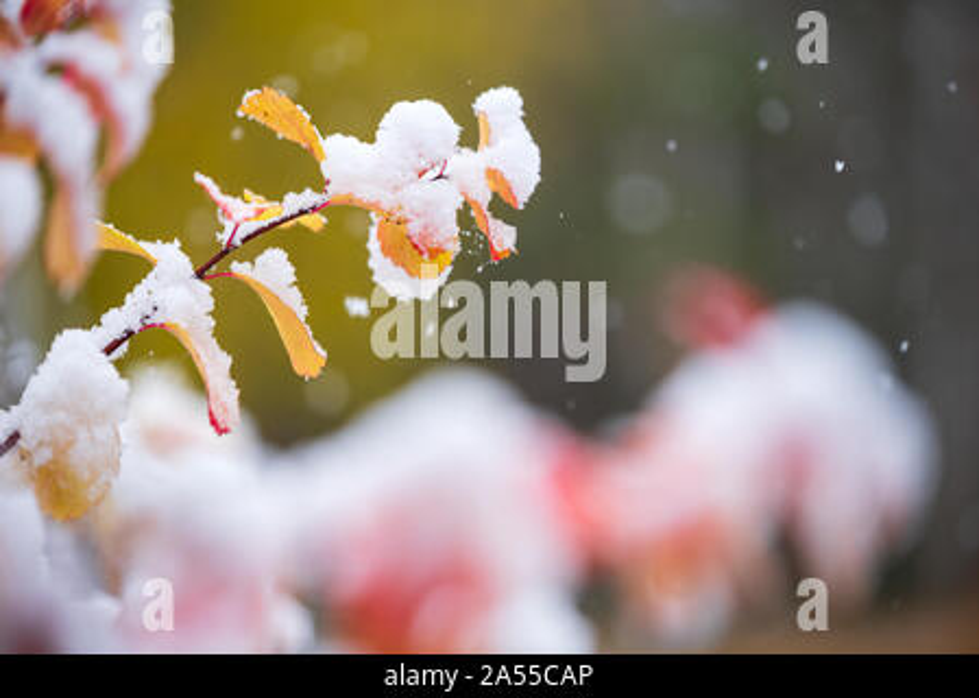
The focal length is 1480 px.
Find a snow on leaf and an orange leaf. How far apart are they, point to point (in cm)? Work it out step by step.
Snow on leaf: at (73, 426), depth ≈ 39.4 cm
Orange leaf: at (214, 395), depth ≈ 40.0 cm
Offset across the image ≈ 3.8 cm
Depth offset = 40.0 − 39.4 = 0.6 cm
Total distance = √(offset across the image² + depth offset²) = √(3.8² + 0.6²) = 3.8 cm
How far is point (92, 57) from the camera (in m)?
0.442
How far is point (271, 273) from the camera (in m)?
0.419
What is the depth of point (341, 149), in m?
0.424
